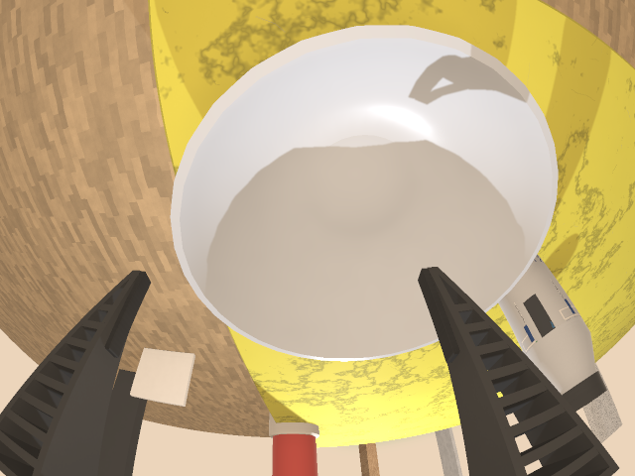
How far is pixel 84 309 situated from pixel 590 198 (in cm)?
222.6

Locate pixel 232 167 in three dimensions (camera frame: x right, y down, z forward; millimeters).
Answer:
(-30, -25, 92)

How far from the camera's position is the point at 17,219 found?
0.888 meters

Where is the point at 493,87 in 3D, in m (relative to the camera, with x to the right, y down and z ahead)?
(0.051, -0.044, 0.061)

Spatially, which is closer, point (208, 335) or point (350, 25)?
point (350, 25)

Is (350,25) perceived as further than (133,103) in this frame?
No

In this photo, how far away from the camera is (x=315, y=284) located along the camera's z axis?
0.142 m

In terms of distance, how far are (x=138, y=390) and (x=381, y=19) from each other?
6.772 feet

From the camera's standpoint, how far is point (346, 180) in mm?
122

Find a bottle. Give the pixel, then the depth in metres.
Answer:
(554, 334), 0.102 metres

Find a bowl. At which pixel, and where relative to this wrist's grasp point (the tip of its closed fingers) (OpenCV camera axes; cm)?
(362, 190), offset (3.6, -3.6, 2.6)

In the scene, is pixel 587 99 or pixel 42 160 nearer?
pixel 587 99

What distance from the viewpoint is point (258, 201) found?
4.57 inches

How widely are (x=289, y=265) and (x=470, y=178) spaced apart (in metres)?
0.096

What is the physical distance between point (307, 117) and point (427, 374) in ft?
1.007

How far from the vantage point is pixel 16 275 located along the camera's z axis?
115.9cm

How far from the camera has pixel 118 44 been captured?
21.67 inches

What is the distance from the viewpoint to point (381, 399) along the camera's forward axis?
32.5 centimetres

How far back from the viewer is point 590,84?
0.085 metres
